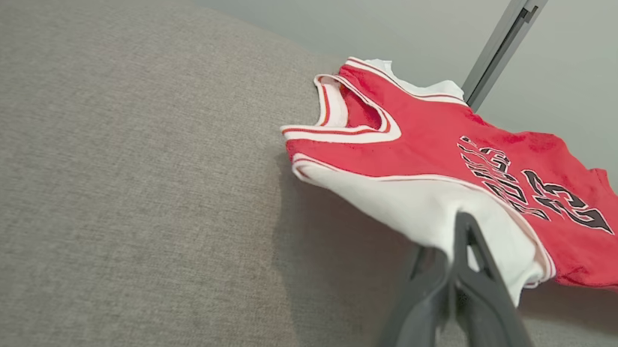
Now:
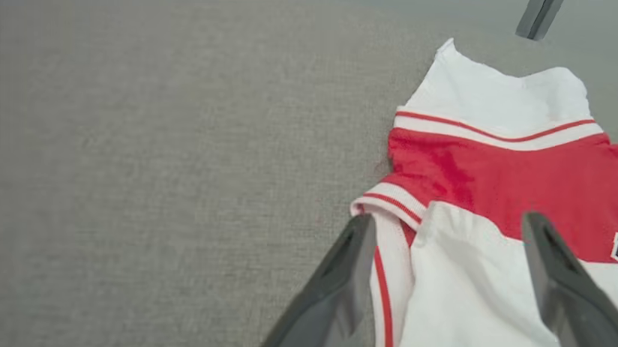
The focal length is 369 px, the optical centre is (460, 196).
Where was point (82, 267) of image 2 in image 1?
[55, 179]
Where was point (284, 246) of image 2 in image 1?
[232, 197]
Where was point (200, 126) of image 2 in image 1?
[174, 103]
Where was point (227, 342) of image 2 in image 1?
[172, 253]
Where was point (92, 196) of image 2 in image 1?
[72, 132]
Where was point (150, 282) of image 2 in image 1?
[113, 199]
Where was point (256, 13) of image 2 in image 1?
[232, 37]
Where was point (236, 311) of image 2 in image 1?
[184, 233]
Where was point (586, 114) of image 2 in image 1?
hidden
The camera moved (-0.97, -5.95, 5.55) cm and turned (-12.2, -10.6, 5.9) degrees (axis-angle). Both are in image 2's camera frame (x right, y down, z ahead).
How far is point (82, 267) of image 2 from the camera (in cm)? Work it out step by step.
In image 1: (55, 179)
Lens distortion: too large to triangulate
Depth ≈ 14.7 cm
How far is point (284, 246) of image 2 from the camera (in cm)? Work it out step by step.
In image 1: (232, 197)
Lens distortion: small
Without the rotation = (232, 197) rotated by (12.2, 10.6, -5.9) degrees = (312, 139)
Parallax in y = 139 - 246 = -107 px
Pixels from centre = 139 - 196 = -57 px
Depth = (focal length * move down - pixels from centre * move ahead) / parallax = (369 * (-5.95) - (-57) * 5.55) / (-107) = (-2195.55 - (-316.35)) / (-107) = -1879.2 / (-107) = 17.6 cm
